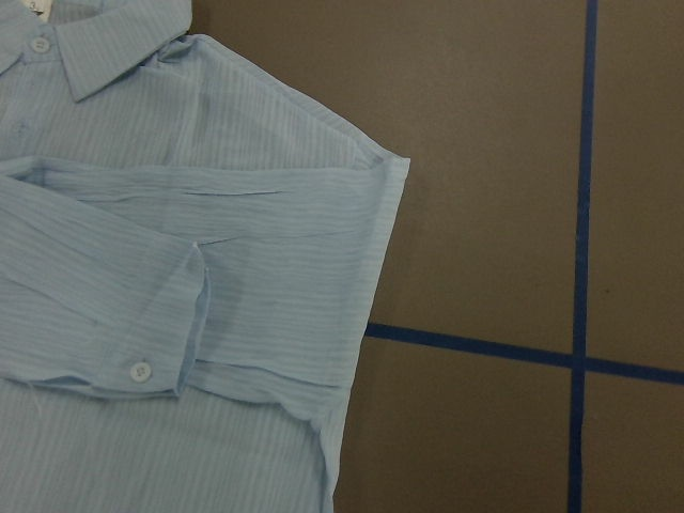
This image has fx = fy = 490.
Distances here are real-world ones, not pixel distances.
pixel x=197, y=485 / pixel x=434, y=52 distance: 364 mm.
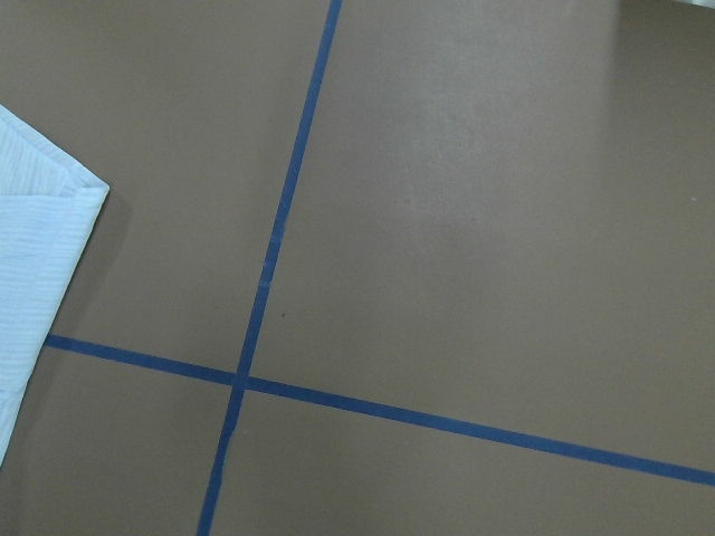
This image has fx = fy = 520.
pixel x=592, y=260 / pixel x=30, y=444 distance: 464 mm.
